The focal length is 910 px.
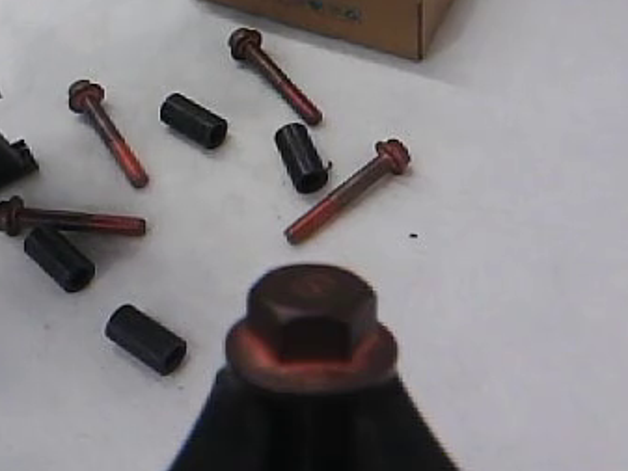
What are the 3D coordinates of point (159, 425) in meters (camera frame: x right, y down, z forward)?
(-0.066, 0.081, 0.399)

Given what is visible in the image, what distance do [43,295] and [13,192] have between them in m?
0.064

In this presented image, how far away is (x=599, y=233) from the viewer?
0.425 m

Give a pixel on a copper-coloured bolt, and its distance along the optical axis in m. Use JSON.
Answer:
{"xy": [312, 334], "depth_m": 0.095}

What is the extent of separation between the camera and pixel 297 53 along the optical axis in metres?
0.496

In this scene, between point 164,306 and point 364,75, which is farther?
point 364,75

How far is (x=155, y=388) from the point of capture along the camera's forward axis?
407 millimetres

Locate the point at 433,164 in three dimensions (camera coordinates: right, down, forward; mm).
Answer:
(60, -35, 452)

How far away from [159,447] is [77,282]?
0.295ft

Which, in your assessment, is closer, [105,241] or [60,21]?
[105,241]

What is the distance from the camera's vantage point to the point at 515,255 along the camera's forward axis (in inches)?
16.68

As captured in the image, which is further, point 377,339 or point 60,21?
point 60,21

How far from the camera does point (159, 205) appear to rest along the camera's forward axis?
0.454 meters

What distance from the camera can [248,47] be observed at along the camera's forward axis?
19.24 inches

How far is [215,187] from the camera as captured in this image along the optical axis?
457 millimetres

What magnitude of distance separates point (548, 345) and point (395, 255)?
7.8cm

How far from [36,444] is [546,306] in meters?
0.230

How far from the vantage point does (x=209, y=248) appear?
44.0cm
